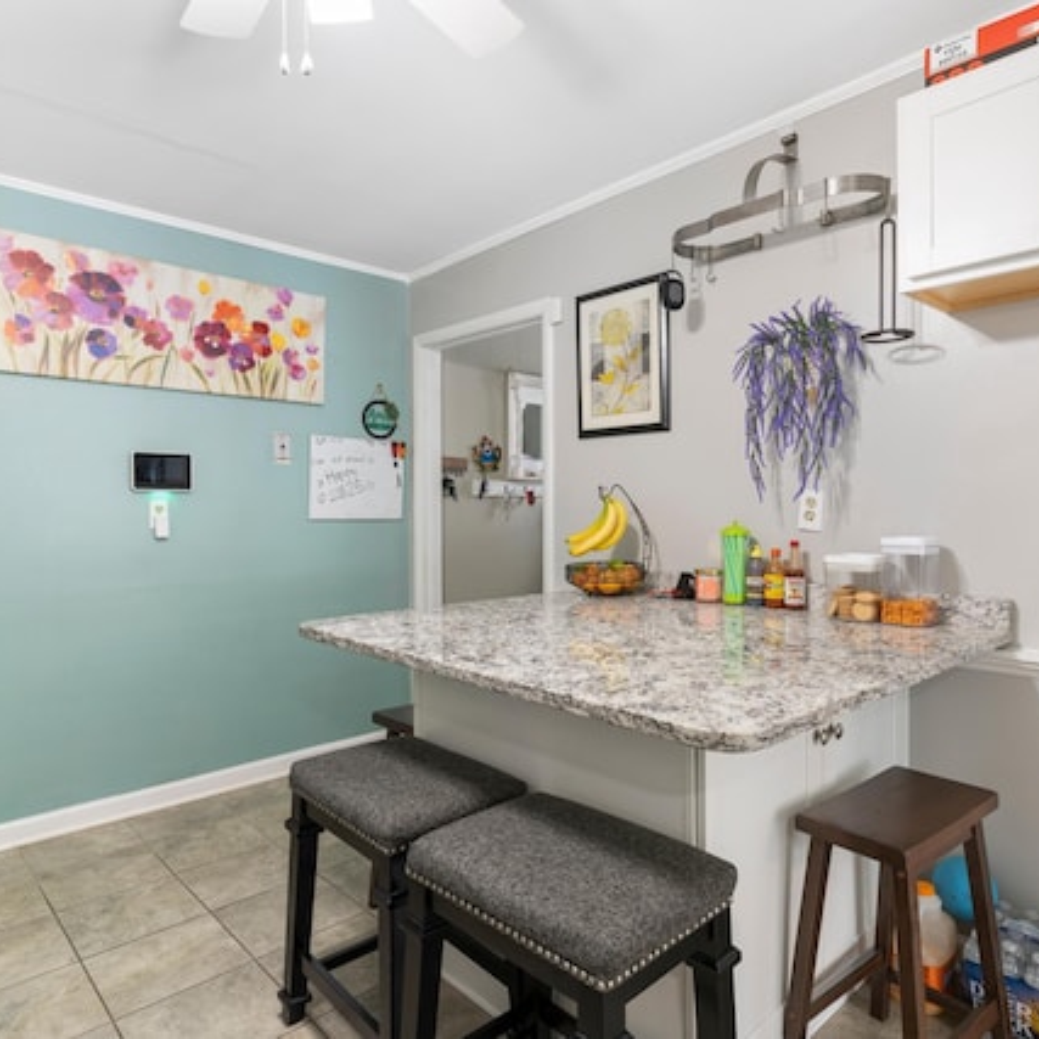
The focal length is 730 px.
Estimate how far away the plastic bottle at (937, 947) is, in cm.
172.2
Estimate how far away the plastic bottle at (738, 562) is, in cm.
223.4
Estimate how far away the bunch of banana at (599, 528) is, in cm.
251.8
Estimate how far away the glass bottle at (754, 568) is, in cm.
220.1
